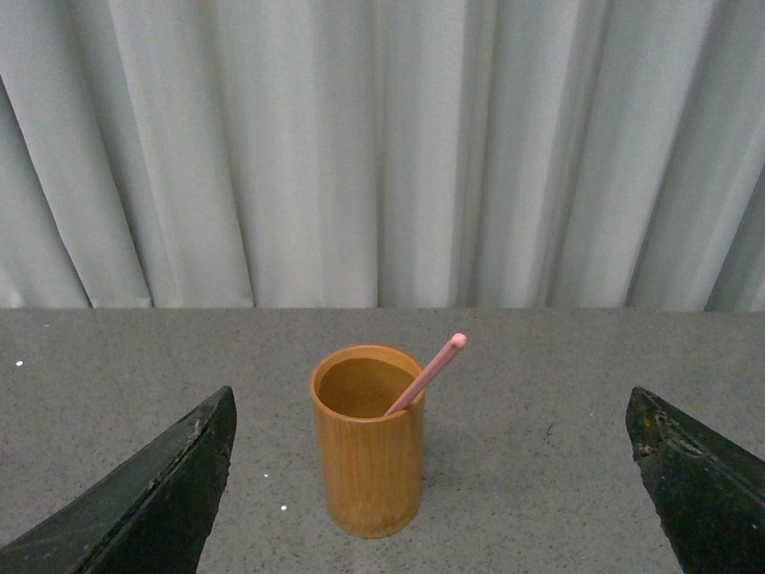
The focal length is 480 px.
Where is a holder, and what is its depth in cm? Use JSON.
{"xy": [368, 439], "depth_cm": 31.7}
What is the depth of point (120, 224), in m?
0.599
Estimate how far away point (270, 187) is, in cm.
59.9
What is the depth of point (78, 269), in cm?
62.0
